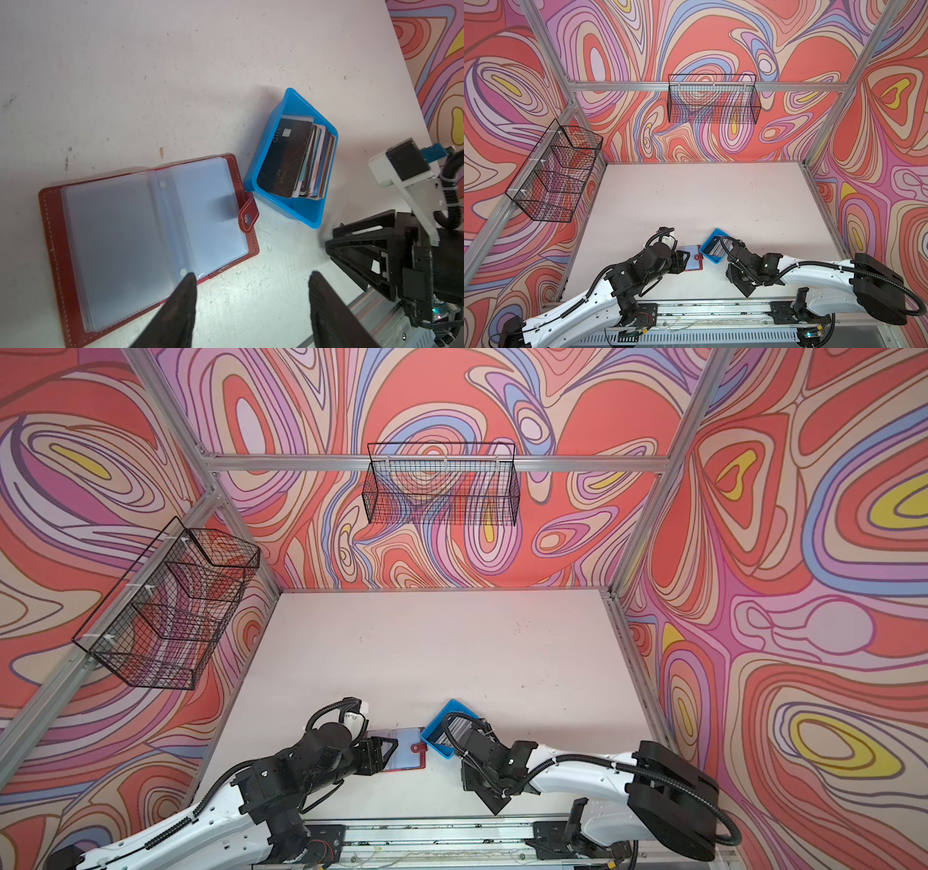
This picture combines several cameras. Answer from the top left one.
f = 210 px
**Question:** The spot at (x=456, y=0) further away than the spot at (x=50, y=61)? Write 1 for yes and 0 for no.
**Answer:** 1

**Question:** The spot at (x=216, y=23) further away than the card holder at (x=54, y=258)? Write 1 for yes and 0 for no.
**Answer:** 1

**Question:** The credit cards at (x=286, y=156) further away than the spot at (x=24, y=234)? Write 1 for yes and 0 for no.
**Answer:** 1

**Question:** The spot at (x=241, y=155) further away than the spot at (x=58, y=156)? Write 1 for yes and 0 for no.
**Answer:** 1

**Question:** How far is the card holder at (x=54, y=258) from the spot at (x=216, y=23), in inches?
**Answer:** 10.8

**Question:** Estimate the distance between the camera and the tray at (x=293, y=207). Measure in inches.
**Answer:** 8.8

